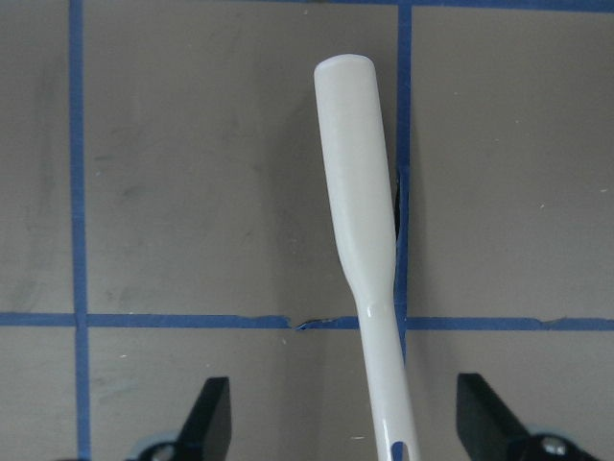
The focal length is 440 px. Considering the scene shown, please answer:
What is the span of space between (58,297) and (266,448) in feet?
0.64

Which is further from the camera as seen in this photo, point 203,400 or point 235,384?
point 235,384

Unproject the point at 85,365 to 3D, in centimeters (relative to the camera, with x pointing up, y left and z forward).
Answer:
(-10.4, 17.1, 33.3)

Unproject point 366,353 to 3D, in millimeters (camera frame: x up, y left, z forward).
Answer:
(-78, -33, 273)

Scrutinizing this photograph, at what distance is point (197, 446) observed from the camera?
109 millimetres

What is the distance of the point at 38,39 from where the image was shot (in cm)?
31.7

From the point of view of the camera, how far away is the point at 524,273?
336mm

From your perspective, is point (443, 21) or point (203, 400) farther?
point (443, 21)

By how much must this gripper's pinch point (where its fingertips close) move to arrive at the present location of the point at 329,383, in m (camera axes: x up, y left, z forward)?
(-0.059, -0.002, 0.179)

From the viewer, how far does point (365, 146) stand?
272mm

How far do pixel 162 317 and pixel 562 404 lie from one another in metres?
0.32

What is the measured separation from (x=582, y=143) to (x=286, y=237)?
23.2 centimetres

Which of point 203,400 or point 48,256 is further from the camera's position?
point 48,256

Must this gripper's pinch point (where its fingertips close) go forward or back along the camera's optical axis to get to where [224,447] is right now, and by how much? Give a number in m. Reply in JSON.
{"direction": "back", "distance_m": 0.023}

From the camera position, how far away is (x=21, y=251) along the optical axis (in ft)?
1.07

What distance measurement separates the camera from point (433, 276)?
0.33m

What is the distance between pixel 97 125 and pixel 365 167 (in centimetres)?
19.8

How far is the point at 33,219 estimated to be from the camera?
0.33 meters

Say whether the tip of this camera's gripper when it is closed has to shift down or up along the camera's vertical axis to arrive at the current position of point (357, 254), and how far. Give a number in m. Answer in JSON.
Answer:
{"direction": "up", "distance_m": 0.043}

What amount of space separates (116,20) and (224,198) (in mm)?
148

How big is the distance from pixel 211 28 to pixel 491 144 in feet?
0.73

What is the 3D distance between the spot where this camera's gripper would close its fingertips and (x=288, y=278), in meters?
0.18

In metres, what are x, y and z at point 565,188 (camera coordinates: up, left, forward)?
(0.029, -0.190, 0.332)

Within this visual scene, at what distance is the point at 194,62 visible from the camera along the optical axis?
0.32m

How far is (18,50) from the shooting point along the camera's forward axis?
31.7cm
